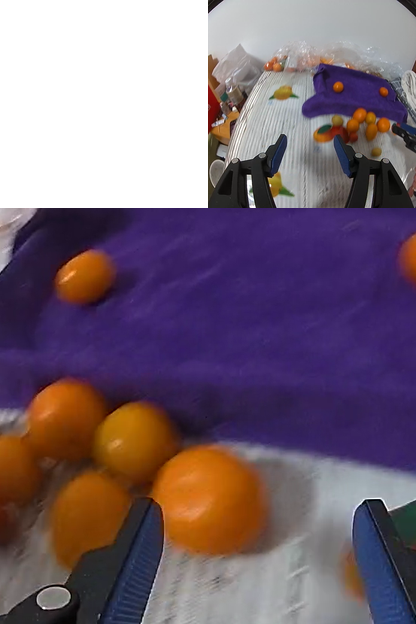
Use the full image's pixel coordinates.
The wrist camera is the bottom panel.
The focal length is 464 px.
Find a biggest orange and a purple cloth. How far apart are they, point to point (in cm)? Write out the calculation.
Biggest orange: at (210, 501), depth ≈ 15.3 cm
Purple cloth: at (287, 316), depth ≈ 24.6 cm
Offset in the image plane ≈ 8.4 cm
Depth offset = 24.6 − 15.3 = 9.3 cm
Distance = √(offset in the image plane² + depth offset²) = √(8.4² + 9.3²) = 12.5 cm
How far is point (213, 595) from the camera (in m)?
0.163
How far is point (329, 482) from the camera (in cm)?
18.7
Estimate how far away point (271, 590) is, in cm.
16.2
